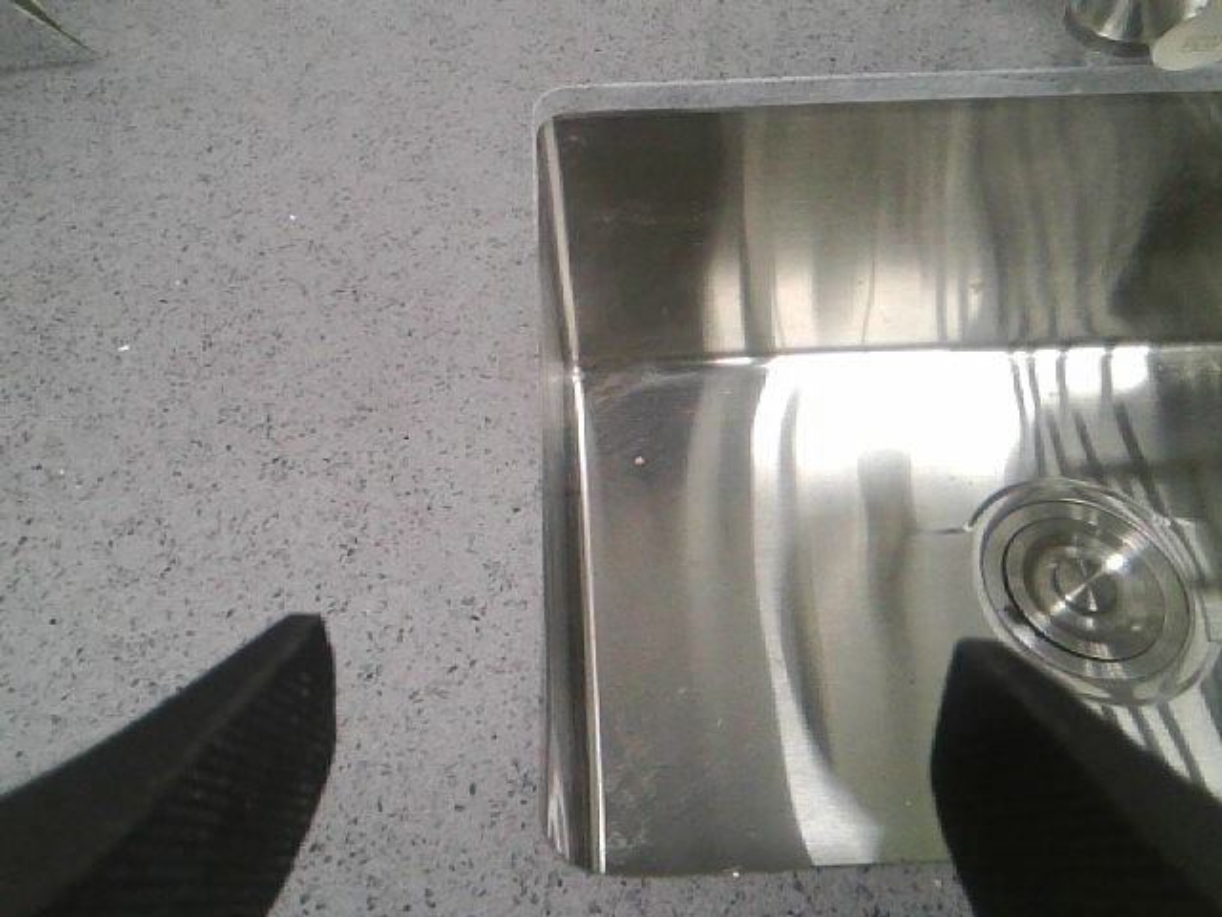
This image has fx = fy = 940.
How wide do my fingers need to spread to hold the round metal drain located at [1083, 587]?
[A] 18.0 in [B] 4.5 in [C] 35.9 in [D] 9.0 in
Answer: B
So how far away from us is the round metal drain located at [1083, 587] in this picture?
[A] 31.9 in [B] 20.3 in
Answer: B
